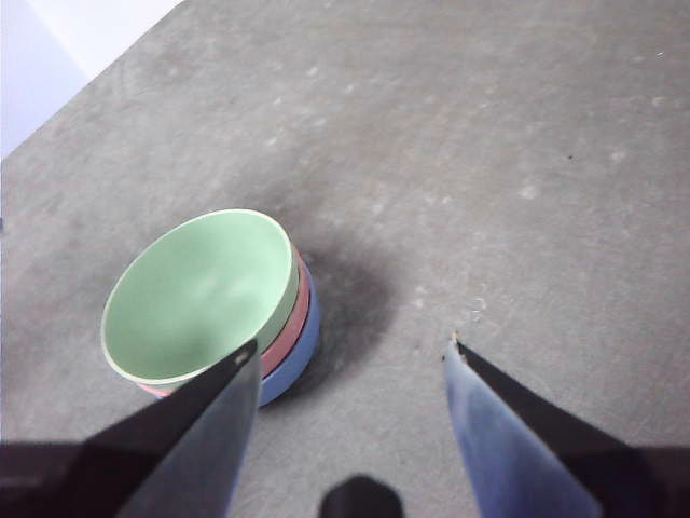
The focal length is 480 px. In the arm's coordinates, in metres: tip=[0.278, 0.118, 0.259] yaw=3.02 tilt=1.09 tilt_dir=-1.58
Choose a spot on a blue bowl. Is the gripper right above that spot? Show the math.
Blue bowl: pixel (295, 362)
Going straight down, the gripper lands: below the image
Gap right in the image ≈ -0.082 m
Gap up in the image ≈ 0.105 m
Image right, in the arm's axes = (cos(yaw), sin(yaw)) = (cos(3.02), sin(3.02)) = (-0.993, 0.121)
Image up, in the arm's axes = (-sin(yaw), cos(yaw)) = (-0.121, -0.993)
Move = gap right × image right + gap up × image up = -0.082 × (-0.993, 0.121) + 0.105 × (-0.121, -0.993) = (0.069, -0.114) m
New position = tip + move = (0.278, 0.118) + (0.069, -0.114) = (0.347, 0.004) m
Length of the move = √(0.069² + (-0.114)²) = 0.133 m
Lined up (within 0.02 m)? 0.133 ≥ 0.02, so no
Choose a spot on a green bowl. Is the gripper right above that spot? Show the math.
Green bowl: pixel (211, 286)
Going straight down, the gripper lands: below the image
Gap right in the image ≈ -0.166 m
Gap up in the image ≈ 0.187 m
Image right, in the arm's axes = (cos(yaw), sin(yaw)) = (cos(3.02), sin(3.02)) = (-0.993, 0.121)
Image up, in the arm's axes = (-sin(yaw), cos(yaw)) = (-0.121, -0.993)
Move = gap right × image right + gap up × image up = -0.166 × (-0.993, 0.121) + 0.187 × (-0.121, -0.993) = (0.142, -0.206) m
New position = tip + move = (0.278, 0.118) + (0.142, -0.206) = (0.420, -0.088) m
Length of the move = √(0.142² + (-0.206)²) = 0.250 m
Lined up (within 0.02 m)? 0.250 ≥ 0.02, so no
